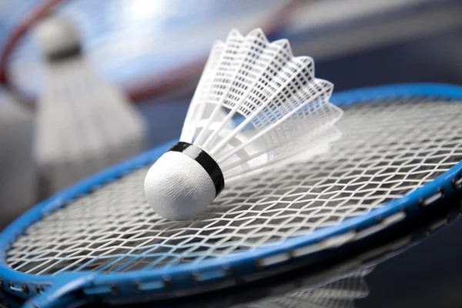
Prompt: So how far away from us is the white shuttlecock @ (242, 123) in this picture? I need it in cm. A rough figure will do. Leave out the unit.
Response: 36

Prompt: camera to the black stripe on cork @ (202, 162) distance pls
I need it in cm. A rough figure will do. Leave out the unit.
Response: 35

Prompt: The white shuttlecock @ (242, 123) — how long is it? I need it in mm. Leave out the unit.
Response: 84

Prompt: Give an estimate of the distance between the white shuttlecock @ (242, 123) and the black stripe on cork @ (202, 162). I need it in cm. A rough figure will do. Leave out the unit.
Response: 2

